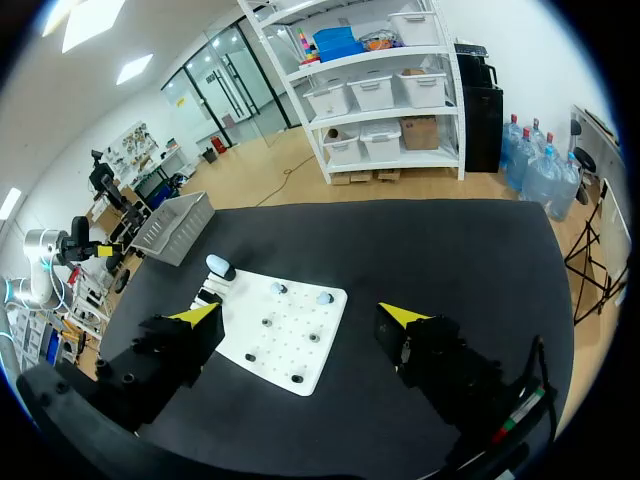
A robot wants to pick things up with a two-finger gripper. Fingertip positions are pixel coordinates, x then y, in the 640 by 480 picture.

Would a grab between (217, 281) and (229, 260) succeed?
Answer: Yes

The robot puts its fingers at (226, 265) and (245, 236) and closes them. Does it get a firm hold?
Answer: No

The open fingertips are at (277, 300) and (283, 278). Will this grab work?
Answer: Yes

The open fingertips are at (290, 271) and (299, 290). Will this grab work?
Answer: No

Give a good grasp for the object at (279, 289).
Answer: [[273, 299], [284, 280]]

